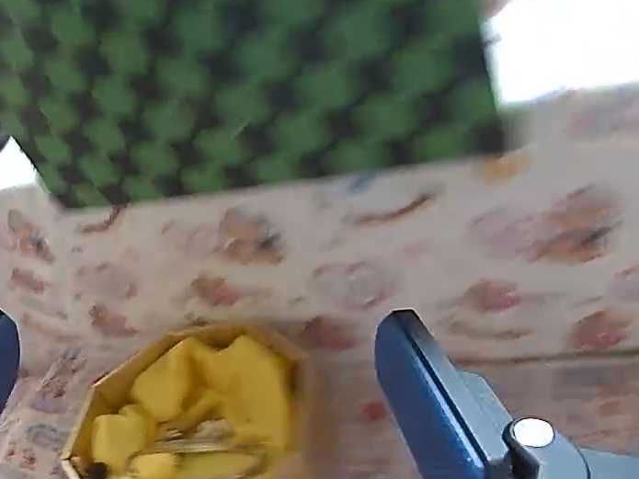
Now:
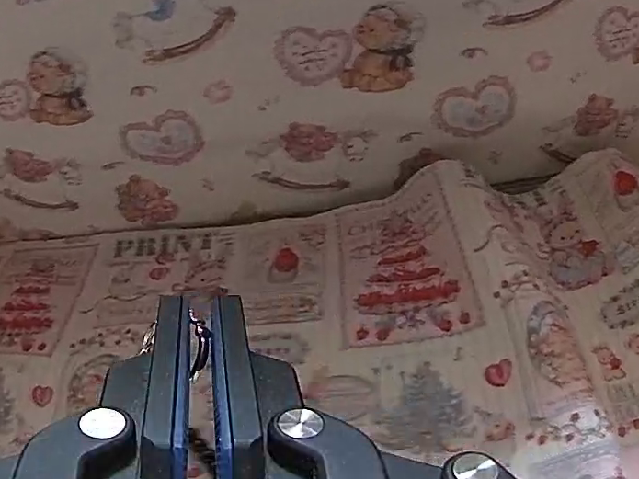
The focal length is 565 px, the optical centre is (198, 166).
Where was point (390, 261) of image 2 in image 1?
out of view
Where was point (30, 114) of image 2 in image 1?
[534, 249]
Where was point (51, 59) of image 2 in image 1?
[589, 197]
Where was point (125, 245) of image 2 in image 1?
[568, 374]
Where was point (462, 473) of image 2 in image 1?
on the gripper
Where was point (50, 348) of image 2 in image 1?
out of view
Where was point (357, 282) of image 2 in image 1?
out of view
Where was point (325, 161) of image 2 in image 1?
out of view
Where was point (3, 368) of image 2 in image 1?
out of view
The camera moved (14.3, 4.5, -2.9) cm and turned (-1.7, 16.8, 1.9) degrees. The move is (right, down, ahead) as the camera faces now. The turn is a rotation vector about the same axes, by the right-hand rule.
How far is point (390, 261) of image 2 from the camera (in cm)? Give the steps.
Match in image 1: out of view, so can't triangulate
Estimated depth ≈ 21.9 cm
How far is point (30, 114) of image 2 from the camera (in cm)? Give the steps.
Match in image 1: (534, 249)
Lens distortion: too large to triangulate
Estimated depth ≈ 24.2 cm
